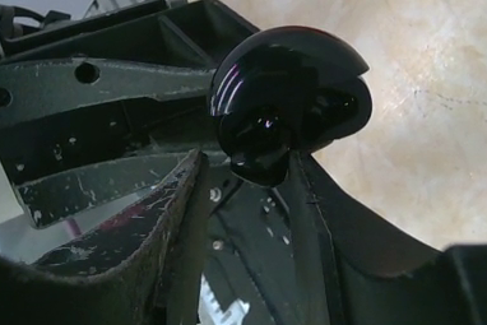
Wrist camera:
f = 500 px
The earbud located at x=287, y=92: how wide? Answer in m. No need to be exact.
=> 0.05
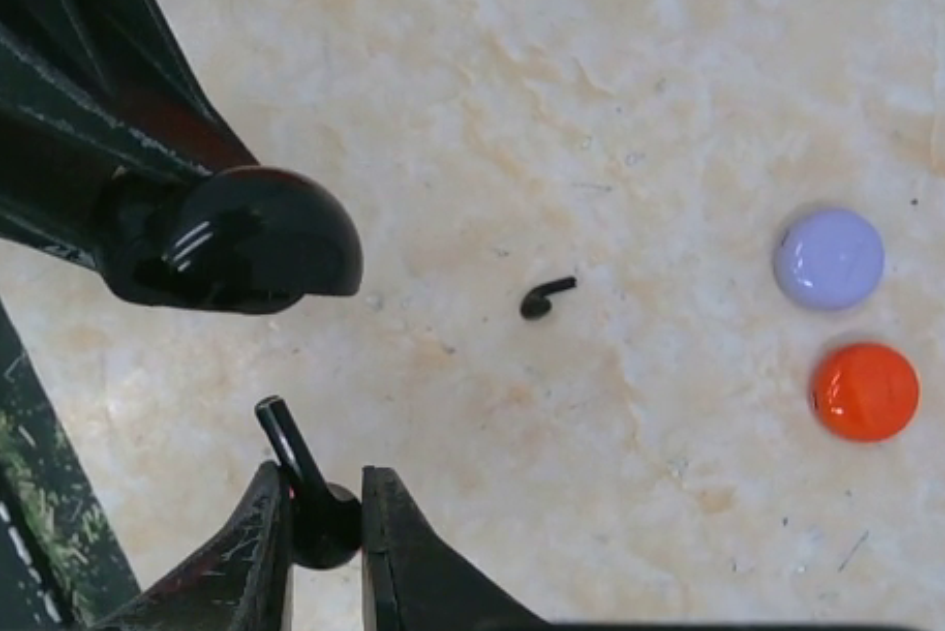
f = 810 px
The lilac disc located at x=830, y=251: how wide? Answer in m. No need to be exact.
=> 0.05
